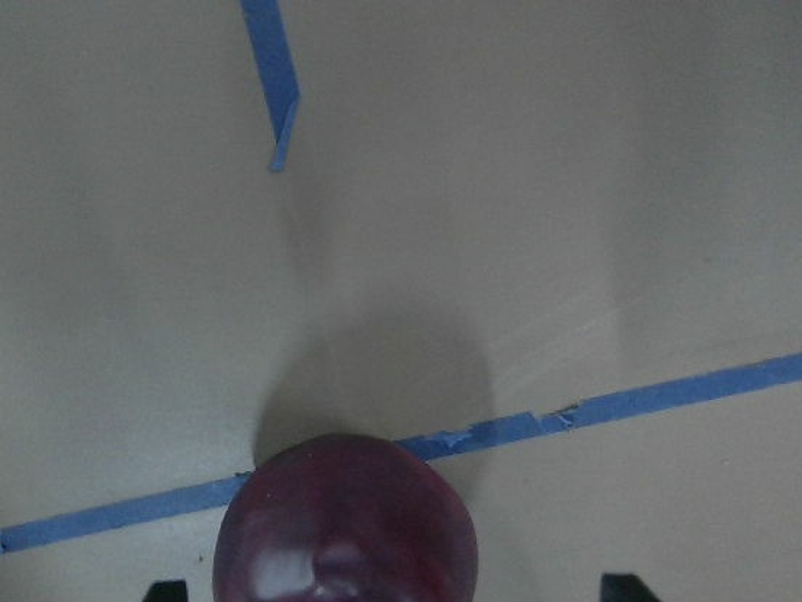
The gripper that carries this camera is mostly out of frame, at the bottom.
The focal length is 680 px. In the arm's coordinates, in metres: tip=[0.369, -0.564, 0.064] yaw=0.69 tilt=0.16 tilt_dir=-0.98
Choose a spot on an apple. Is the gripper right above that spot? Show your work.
Apple: pixel (345, 569)
Going straight down, the gripper lands at: (389, 591)
Offset right in the picture: about -0.010 m
Offset up in the picture: about 0.003 m
Picture right, in the arm's axes = (cos(yaw), sin(yaw)) = (cos(0.69), sin(0.69)) = (0.771, 0.637)
Picture up, in the arm's axes = (-sin(yaw), cos(yaw)) = (-0.637, 0.771)
Move = offset right * picture right + offset up * picture up = -0.010 * (0.771, 0.637) + 0.003 * (-0.637, 0.771) = (-0.010, -0.004) m
Target = tip + move = (0.369, -0.564) + (-0.010, -0.004) = (0.359, -0.568) m
Length of the move = sqrt((-0.010)^2 + (-0.004)^2) = 0.011 m
Lined up (within 0.02 m)? 0.011 < 0.02, so yes
